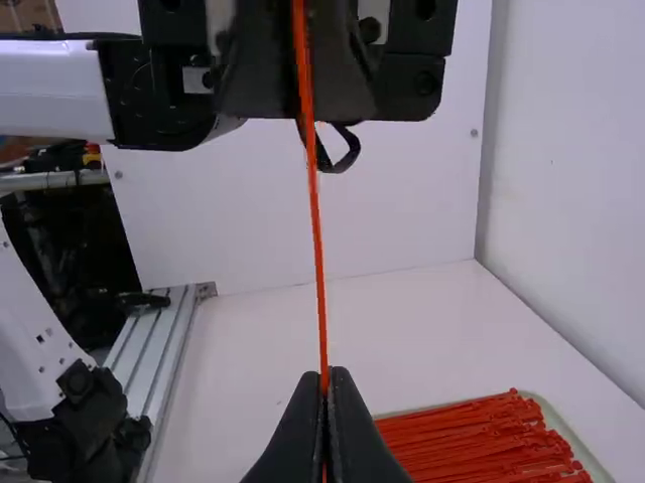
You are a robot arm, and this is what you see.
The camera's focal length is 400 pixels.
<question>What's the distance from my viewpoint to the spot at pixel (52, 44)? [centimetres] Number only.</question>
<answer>22</answer>
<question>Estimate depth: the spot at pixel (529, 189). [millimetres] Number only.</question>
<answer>761</answer>
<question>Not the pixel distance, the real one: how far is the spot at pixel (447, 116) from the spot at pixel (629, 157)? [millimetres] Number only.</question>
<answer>352</answer>
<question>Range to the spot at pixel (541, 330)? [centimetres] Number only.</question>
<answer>70</answer>
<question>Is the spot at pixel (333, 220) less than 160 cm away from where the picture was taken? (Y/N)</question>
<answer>Y</answer>
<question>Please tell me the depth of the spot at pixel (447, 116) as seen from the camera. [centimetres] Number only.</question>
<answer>81</answer>
